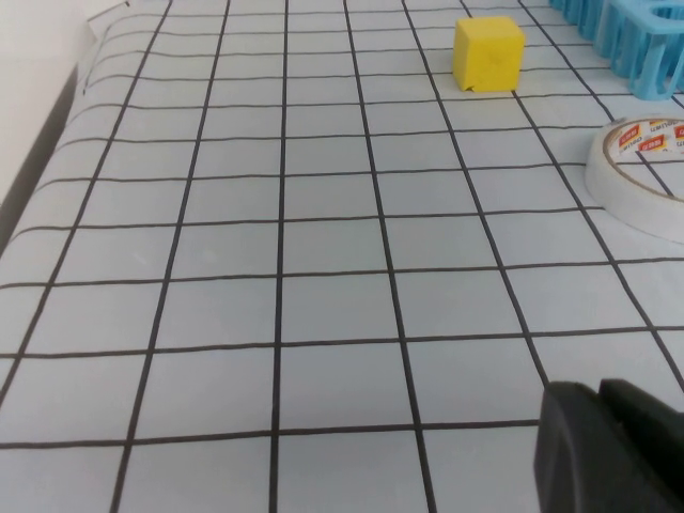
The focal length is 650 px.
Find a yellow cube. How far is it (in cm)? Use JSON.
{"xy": [487, 43], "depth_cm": 41.2}
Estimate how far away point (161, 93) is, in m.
0.43
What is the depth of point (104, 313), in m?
0.27
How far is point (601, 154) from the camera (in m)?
0.34
